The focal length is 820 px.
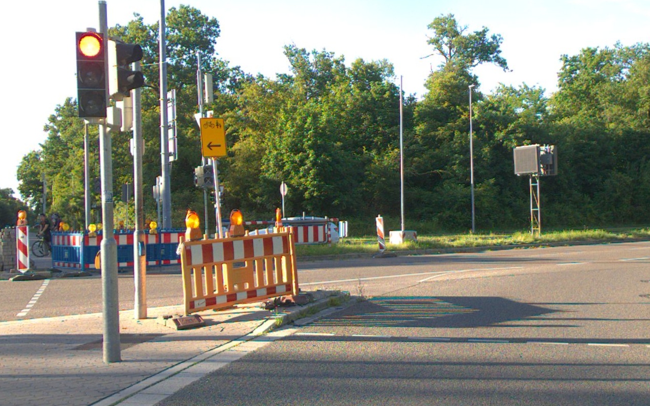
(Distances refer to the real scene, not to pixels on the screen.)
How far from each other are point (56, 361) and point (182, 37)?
7139 centimetres

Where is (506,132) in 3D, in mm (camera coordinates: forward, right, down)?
(65865, 14650, -5458)

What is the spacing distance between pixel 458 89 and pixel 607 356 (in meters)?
61.6

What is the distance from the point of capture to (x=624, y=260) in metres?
23.5

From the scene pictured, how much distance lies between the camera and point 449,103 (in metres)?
68.0

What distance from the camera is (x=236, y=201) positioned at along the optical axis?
60839 mm

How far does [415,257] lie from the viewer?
26.6 meters

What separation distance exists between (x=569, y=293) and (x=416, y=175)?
4999cm

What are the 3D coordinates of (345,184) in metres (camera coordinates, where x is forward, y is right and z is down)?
(57.02, 1.42, -1.22)

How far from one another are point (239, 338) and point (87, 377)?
2605 millimetres

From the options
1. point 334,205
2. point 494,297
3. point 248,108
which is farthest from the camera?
point 248,108

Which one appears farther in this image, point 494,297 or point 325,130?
point 325,130

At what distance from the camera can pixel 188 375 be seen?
25.0 feet

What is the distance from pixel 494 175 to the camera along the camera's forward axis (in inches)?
2532

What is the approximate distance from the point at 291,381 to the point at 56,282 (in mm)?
13571

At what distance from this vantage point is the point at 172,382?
7335 millimetres

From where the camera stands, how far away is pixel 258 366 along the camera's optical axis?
8.05m

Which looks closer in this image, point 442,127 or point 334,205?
point 334,205

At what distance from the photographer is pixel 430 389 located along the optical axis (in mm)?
7064

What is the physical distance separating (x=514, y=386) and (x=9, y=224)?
1642 centimetres

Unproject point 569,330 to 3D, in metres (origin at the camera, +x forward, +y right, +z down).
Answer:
(10.36, 3.12, 1.55)

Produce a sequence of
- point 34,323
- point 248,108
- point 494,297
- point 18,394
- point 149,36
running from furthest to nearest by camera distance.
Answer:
1. point 149,36
2. point 248,108
3. point 494,297
4. point 34,323
5. point 18,394
